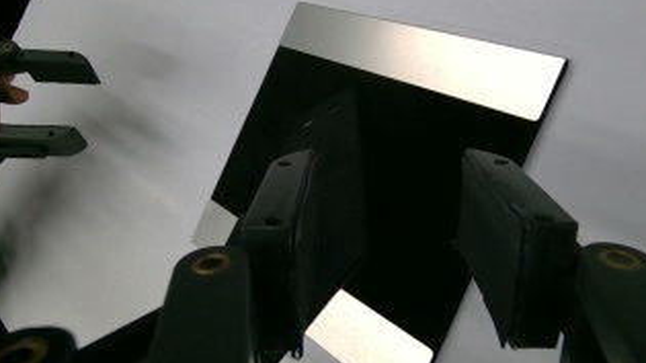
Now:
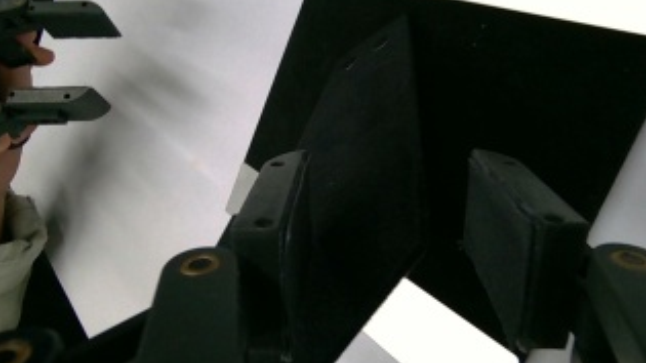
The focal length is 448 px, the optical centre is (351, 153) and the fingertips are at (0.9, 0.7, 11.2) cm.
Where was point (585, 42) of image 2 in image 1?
[479, 118]
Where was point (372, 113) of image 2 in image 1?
[327, 163]
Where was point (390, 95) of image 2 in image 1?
[341, 149]
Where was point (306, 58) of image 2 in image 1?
[270, 114]
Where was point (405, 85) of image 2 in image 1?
[352, 142]
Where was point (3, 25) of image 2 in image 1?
out of view
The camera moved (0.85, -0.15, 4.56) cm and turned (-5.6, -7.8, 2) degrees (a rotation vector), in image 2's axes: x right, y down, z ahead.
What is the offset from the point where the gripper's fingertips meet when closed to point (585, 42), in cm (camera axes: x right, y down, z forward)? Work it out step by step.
In image 1: (479, 118)
Lens distortion: small
Corrected for the turn = (479, 118) rotated by (5.6, 7.8, -2) degrees = (548, 65)
Parallax in x = 548 - 585 = -37 px
Pixels from centre = 548 - 351 = 197 px
Depth = (focal length * move right - pixels from centre * move ahead) / parallax = (448 * 0.85 - 197 * 4.56) / (-37) = (380.8 - 898.32) / (-37) = -517.52 / (-37) = 14.0 cm
Right of the camera = (x - centre x) * depth / focal length = (585 - 351) * 14.0 / 448 = 7.3 cm
Down from the camera = (y - centre y) * depth / focal length = (42 - 153) * 14.0 / 448 = -3.5 cm
From the fingertips = (right, down, depth) - fingertips = (7.3, -3.5, 14.0) - (0.9, 0.7, 11.2) = (6.4, -4.2, 2.8) cm
If I closed now, would that point be between the fingertips? no
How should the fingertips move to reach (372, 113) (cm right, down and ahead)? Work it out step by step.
In image 1: (327, 163)
Lens distortion: small
Corrected for the turn = (327, 163) rotated by (5.6, 7.8, -2) degrees = (388, 119)
Parallax in x = 388 - 372 = 16 px
Pixels from centre = 388 - 351 = 37 px
Depth = (focal length * move right - pixels from centre * move ahead) / parallax = (448 * 0.85 - 37 * 4.56) / 16 = (380.8 - 168.72) / 16 = 212.08 / 16 = 13.3 cm
Right of the camera = (x - centre x) * depth / focal length = (372 - 351) * 13.3 / 448 = 0.6 cm
Down from the camera = (y - centre y) * depth / focal length = (113 - 153) * 13.3 / 448 = -1.2 cm
From the fingertips = (right, down, depth) - fingertips = (0.6, -1.2, 13.3) - (0.9, 0.7, 11.2) = (-0.3, -1.9, 2.1) cm
If I closed now, would that point be between the fingertips? no
